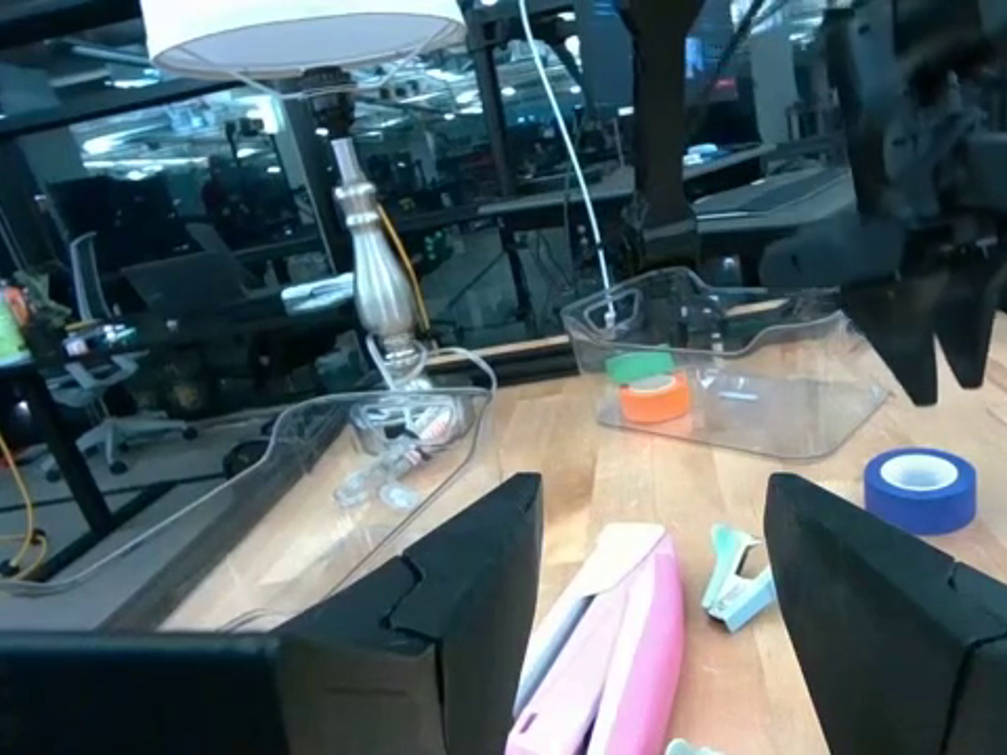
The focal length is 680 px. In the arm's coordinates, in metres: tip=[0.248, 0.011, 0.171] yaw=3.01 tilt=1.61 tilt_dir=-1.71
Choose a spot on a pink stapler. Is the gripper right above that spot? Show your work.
Pink stapler: at (607, 630)
Where the gripper would land: below the picture
Gap right in the picture ≈ -0.029 m
Gap up in the picture ≈ 0.169 m
Picture right, in the arm's axes = (cos(yaw), sin(yaw)) = (cos(3.01), sin(3.01)) = (-0.991, 0.131)
Picture up, in the arm's axes = (-sin(yaw), cos(yaw)) = (-0.131, -0.991)
Move = gap right · picture right + gap up · picture up = -0.029 · (-0.991, 0.131) + 0.169 · (-0.131, -0.991) = (0.007, -0.171) m
New position = tip + move = (0.248, 0.011) + (0.007, -0.171) = (0.255, -0.160) m
Length of the move = √(0.007² + (-0.171)²) = 0.171 m
Lined up (within 0.02 m)? 0.171 ≥ 0.02, so no
